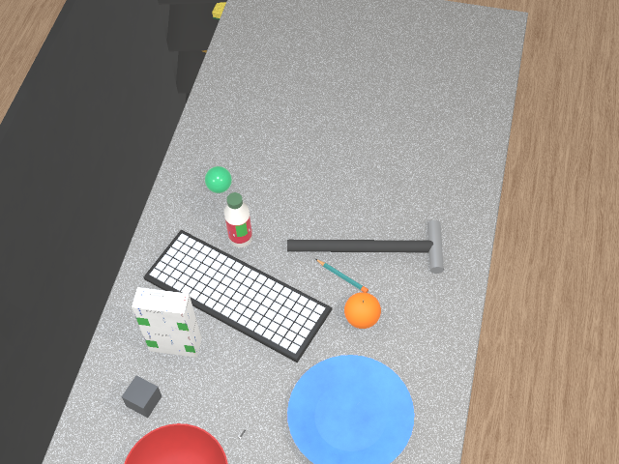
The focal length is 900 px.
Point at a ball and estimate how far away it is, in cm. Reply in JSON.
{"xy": [218, 179], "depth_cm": 187.0}
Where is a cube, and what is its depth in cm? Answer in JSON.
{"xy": [141, 396], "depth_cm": 162.2}
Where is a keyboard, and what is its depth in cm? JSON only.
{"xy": [240, 295], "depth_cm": 176.3}
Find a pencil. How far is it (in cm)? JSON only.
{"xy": [343, 276], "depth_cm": 178.8}
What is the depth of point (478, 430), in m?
2.504
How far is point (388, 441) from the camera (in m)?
1.606
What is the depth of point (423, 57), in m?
2.108
